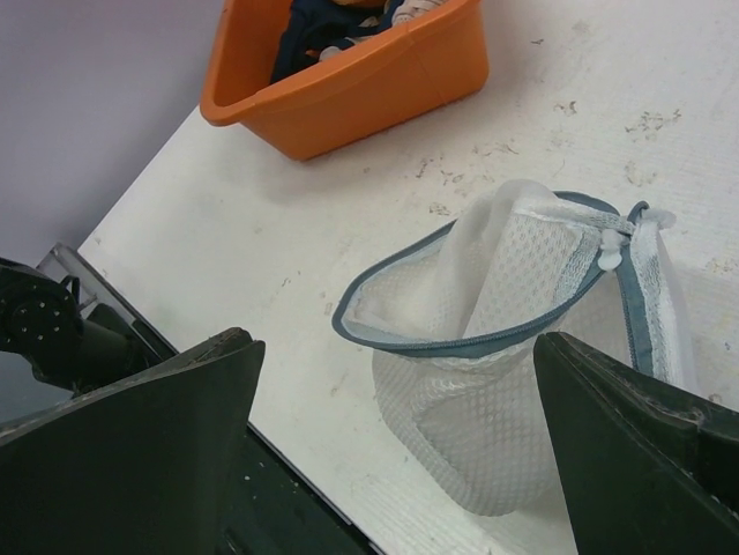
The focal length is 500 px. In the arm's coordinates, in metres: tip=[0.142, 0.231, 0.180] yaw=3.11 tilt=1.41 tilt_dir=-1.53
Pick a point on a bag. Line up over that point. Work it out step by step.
Bag: pixel (543, 265)
Going straight down, the gripper lands at: (533, 451)
Offset right in the picture ≈ 0.042 m
Offset up in the picture ≈ 0.033 m
Picture right, in the arm's axes = (cos(yaw), sin(yaw)) = (cos(3.11), sin(3.11)) = (-1.000, 0.032)
Picture up, in the arm's axes = (-sin(yaw), cos(yaw)) = (-0.032, -1.000)
Move = offset right · picture right + offset up · picture up = 0.042 · (-1.000, 0.032) + 0.033 · (-0.032, -1.000) = (-0.043, -0.032) m
Target = tip + move = (0.142, 0.231) + (-0.043, -0.032) = (0.099, 0.199) m
Length of the move = √((-0.043)² + (-0.032)²) = 0.054 m
Already lined up (within 0.02 m)? 0.054 ≥ 0.02, so no
